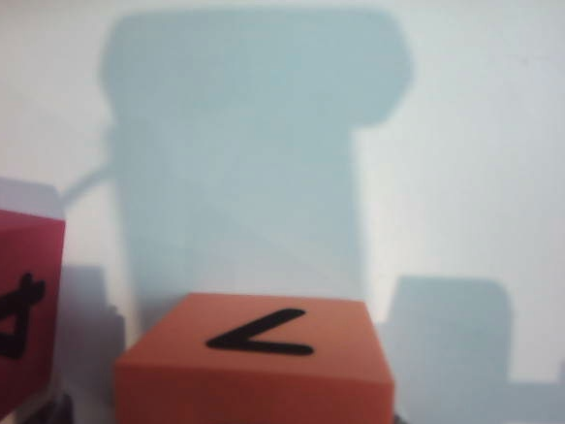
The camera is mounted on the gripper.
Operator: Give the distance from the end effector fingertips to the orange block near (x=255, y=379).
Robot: 2.8 cm
